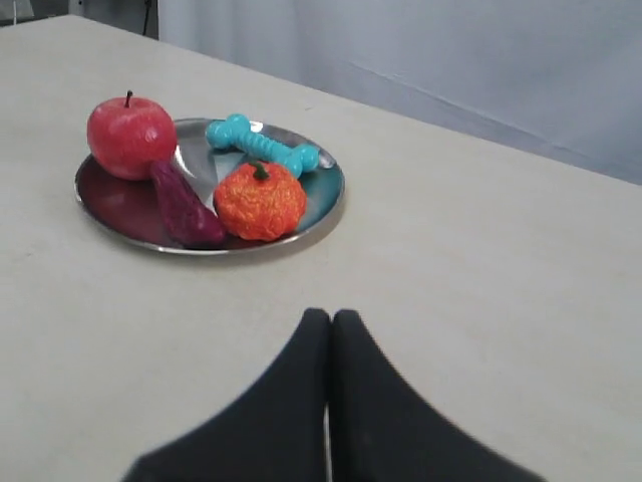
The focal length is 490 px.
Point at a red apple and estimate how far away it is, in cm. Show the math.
Pixel: (130, 130)
Edges: (99, 164), (162, 107)
Size in pixels = sqrt((162 - 99)^2 + (164 - 107)^2) = 85 px
Physical size: about 8.1 cm
Distance from the camera = focal length * physical size / size in pixels = 490 * 8.1 / 85 = 46.7 cm
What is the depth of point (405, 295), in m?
0.406
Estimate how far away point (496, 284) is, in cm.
42.7
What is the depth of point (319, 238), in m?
0.460
